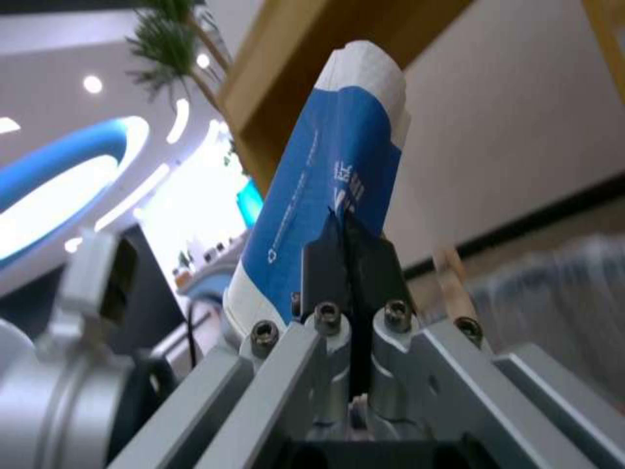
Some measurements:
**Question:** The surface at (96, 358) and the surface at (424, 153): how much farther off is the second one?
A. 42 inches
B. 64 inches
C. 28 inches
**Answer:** A

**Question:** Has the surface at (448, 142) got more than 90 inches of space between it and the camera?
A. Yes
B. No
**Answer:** B

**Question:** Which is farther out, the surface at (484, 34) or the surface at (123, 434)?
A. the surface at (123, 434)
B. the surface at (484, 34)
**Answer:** B

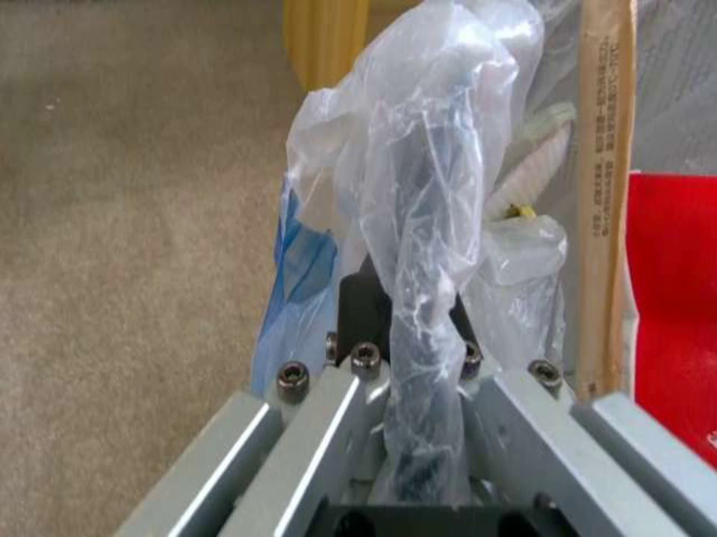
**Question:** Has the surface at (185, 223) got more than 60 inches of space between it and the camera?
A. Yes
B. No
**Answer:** B

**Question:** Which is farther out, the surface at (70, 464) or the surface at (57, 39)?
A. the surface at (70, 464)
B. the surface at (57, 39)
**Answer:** B

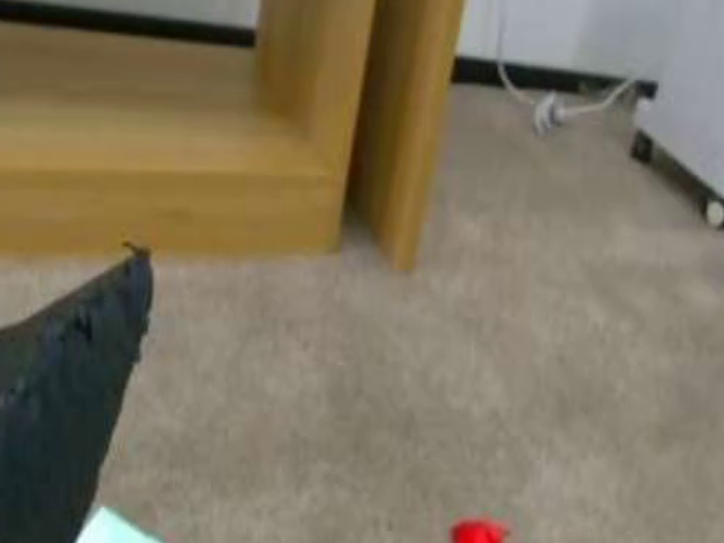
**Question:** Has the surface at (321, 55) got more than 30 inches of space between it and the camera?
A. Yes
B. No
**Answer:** A

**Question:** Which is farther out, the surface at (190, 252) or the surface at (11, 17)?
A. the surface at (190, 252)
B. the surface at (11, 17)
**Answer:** B

